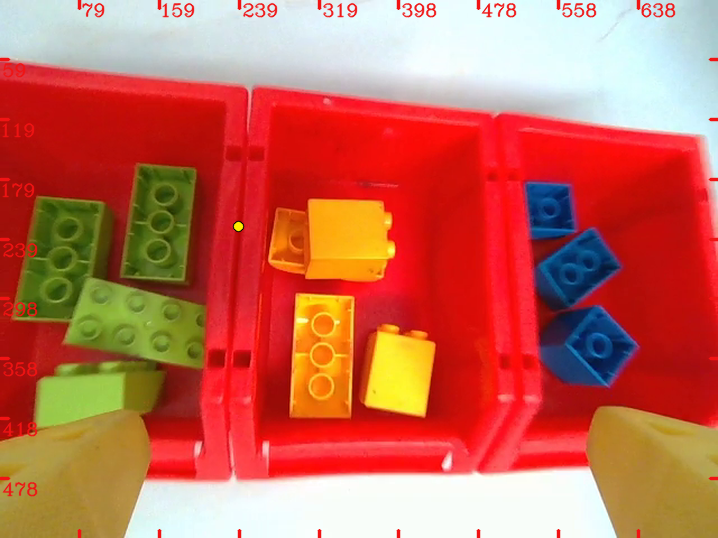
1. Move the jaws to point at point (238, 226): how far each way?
left by 5.3 centimetres, up by 0.8 centimetres
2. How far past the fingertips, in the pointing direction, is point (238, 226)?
10.5 centimetres
